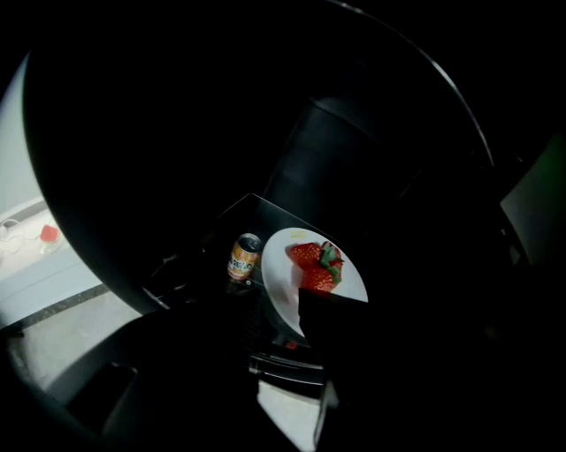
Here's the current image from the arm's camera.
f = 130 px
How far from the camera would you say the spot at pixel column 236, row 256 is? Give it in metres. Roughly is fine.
Approximately 0.26 m
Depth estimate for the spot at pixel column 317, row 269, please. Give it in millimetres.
Approximately 128 mm
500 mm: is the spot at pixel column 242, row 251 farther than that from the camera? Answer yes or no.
No
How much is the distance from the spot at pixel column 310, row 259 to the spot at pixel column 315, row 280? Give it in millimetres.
Approximately 22 mm
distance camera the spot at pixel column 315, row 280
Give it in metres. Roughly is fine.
Approximately 0.12 m
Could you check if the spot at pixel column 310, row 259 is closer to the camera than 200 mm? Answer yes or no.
Yes
